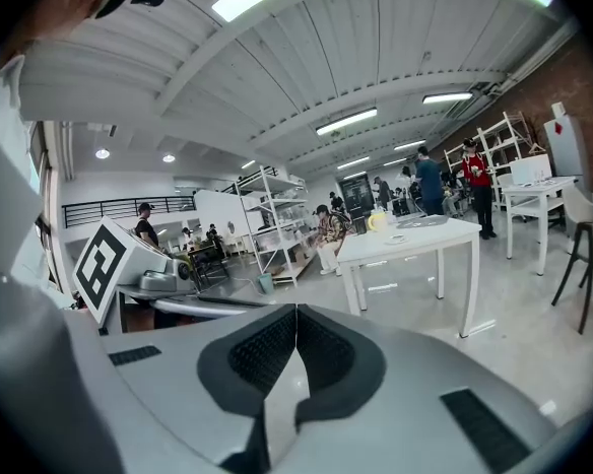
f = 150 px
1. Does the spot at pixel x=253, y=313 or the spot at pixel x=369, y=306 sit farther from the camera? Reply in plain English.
The farther one is the spot at pixel x=369, y=306.
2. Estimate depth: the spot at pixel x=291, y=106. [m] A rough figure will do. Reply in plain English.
Depth: 2.1 m.
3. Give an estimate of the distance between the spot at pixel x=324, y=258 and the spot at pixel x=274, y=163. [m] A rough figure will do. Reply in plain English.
Straight line: 2.8 m.
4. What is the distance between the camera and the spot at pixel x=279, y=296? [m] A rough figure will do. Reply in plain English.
I'd estimate 2.2 m.
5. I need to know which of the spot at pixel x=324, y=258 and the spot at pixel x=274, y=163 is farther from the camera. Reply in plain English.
The farther one is the spot at pixel x=274, y=163.
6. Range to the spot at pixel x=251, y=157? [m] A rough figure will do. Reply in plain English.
Close to 3.1 m.
